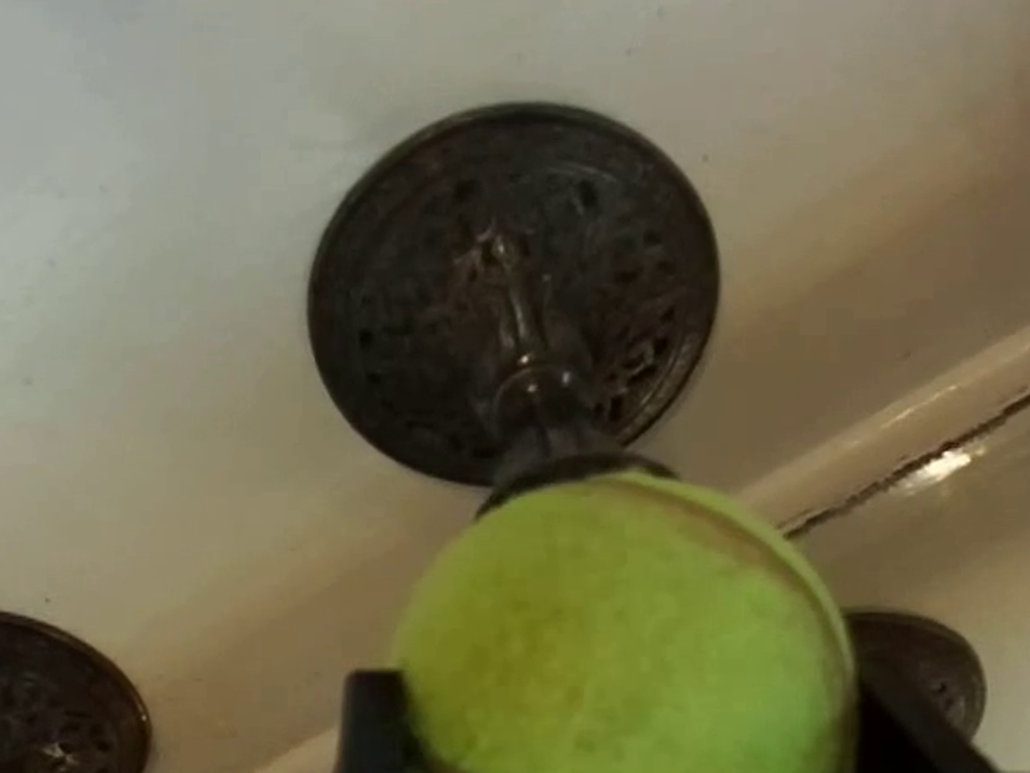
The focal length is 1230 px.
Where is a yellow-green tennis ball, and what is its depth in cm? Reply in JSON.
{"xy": [623, 650], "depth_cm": 14.0}
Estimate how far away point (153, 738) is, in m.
0.362
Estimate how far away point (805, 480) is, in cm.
31.5
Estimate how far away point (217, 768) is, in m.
0.373
